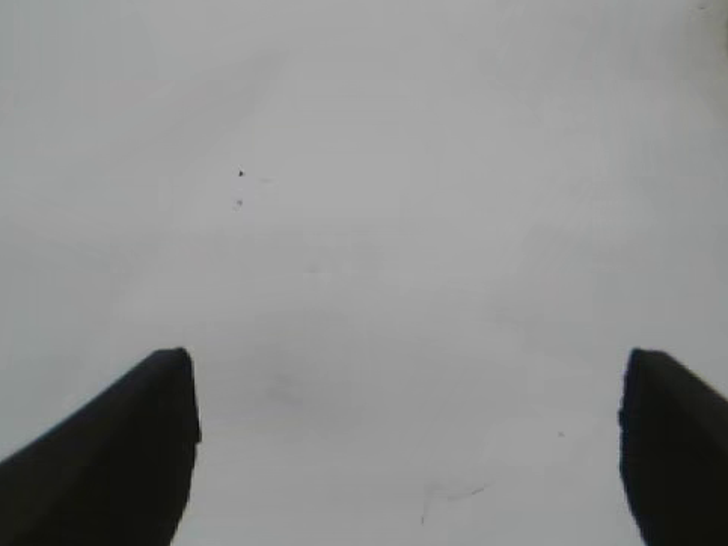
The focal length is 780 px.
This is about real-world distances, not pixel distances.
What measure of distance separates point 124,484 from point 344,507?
25.7 cm

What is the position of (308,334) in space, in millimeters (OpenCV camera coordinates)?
(-27, 30, 388)

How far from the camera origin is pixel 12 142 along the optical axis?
1.541 feet

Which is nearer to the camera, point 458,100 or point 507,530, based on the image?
point 507,530

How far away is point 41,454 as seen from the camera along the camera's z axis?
0.302ft

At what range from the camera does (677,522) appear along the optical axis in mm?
102

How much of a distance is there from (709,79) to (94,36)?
0.389m

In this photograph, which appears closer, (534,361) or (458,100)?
(534,361)

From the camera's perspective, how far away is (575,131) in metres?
0.439

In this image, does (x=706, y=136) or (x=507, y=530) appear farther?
(x=706, y=136)

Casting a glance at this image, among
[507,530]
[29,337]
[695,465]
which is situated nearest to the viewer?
[695,465]

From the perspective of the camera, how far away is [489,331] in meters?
0.378

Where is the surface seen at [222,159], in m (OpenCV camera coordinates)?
(-0.082, -0.066, 0.453)

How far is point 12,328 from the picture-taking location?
0.405 metres

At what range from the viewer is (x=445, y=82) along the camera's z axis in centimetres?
47.1

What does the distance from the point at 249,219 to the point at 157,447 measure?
32.5cm

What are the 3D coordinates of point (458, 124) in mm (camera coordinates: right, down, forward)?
(56, -87, 451)

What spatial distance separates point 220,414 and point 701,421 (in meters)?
0.300

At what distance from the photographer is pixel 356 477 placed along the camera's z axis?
0.350 metres

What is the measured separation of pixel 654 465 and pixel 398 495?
247 millimetres

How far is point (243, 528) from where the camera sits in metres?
0.345

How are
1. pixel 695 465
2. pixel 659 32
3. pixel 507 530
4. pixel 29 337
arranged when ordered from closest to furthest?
pixel 695 465
pixel 507 530
pixel 29 337
pixel 659 32

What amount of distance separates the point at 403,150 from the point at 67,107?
208mm
